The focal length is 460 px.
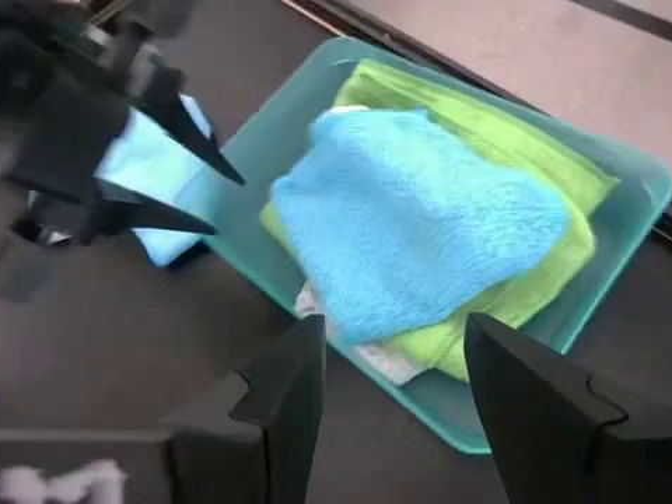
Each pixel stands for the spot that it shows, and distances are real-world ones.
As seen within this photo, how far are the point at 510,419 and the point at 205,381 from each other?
27.8cm

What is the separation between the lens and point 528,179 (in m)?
0.228

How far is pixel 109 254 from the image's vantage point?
15.66 inches

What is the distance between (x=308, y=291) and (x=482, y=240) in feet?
0.424

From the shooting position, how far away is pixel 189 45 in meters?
0.502

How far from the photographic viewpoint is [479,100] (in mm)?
290

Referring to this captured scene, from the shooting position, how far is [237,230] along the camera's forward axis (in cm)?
36.9

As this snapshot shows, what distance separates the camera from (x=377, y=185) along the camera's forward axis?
0.891 ft

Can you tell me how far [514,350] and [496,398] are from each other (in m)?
0.011

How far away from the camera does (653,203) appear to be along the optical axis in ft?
0.808

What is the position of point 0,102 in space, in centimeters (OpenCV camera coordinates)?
(-12.3, -5.5, 16.9)

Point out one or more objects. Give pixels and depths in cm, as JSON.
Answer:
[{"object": "folded light blue microfiber towel", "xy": [419, 223], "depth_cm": 25.4}, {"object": "lime green folded towel", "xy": [538, 303], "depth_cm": 24.5}]

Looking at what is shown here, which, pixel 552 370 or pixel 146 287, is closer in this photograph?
pixel 552 370

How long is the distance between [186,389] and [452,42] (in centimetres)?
153.8

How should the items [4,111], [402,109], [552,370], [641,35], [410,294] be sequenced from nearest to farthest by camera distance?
[552,370] < [4,111] < [410,294] < [402,109] < [641,35]

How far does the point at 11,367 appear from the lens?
1.211 feet

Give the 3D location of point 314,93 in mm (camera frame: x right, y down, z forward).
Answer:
(-16, -117, 333)

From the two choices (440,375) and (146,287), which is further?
(146,287)
